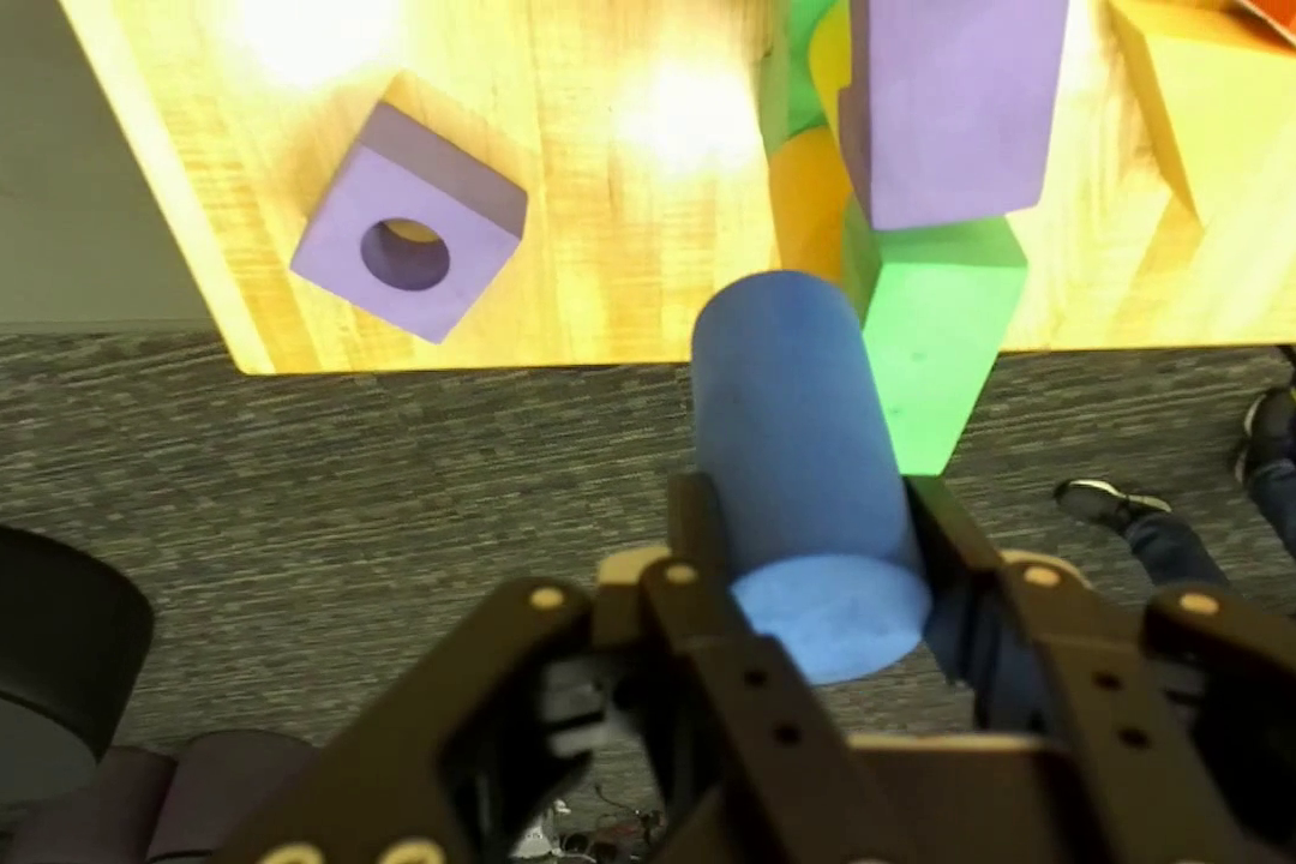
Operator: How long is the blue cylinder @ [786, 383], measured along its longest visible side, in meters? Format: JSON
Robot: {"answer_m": 0.087}
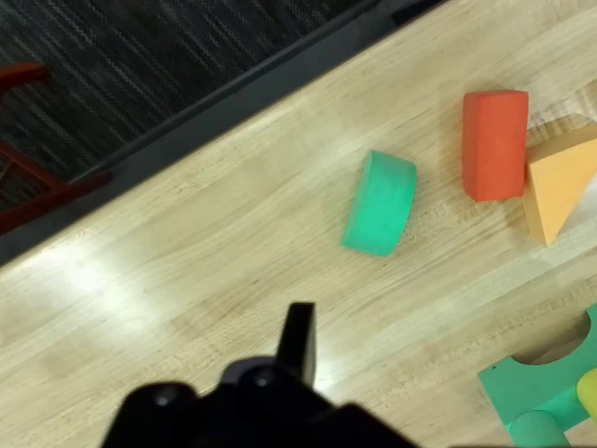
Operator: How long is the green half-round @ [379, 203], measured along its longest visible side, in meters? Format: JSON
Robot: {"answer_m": 0.077}
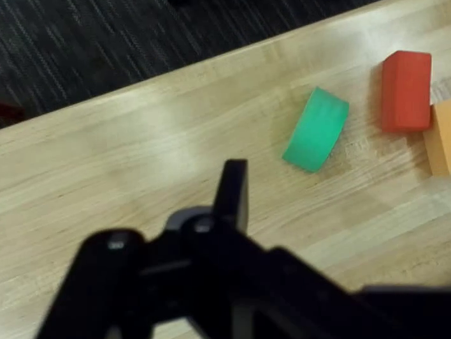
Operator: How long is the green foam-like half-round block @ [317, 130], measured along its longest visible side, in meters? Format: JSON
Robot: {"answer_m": 0.078}
